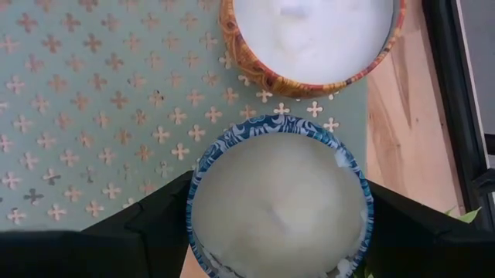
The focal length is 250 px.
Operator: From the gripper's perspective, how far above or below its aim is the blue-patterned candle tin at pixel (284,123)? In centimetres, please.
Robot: According to the wrist camera, the blue-patterned candle tin at pixel (284,123) sits relative to the claw's center line at 3 centimetres up.
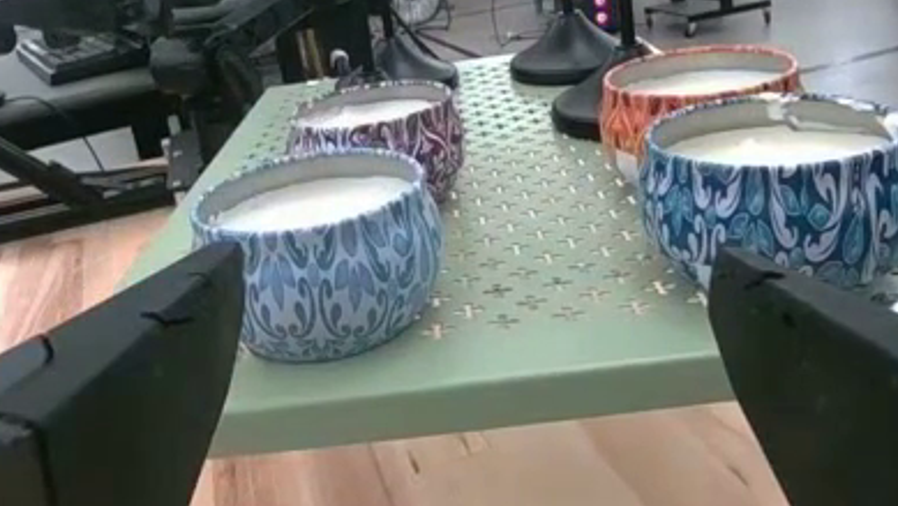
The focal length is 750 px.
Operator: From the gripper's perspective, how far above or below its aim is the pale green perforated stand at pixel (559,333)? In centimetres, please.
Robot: According to the wrist camera, the pale green perforated stand at pixel (559,333) sits relative to the claw's center line at 4 centimetres down.
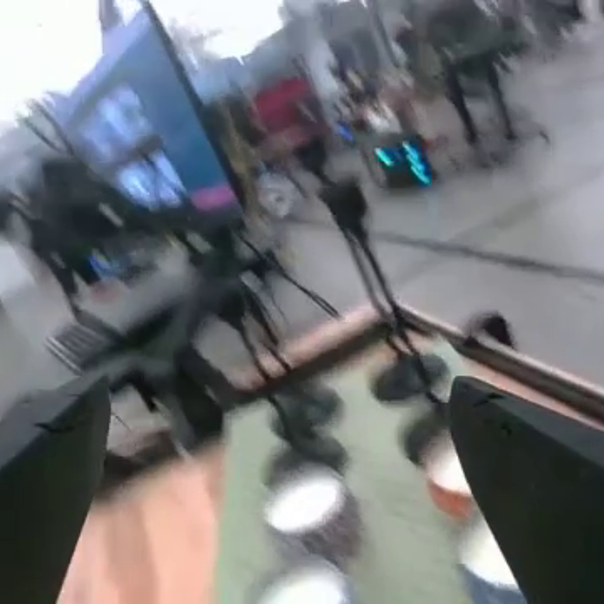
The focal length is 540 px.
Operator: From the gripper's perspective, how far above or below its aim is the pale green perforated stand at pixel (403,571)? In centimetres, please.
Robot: According to the wrist camera, the pale green perforated stand at pixel (403,571) sits relative to the claw's center line at 20 centimetres down.
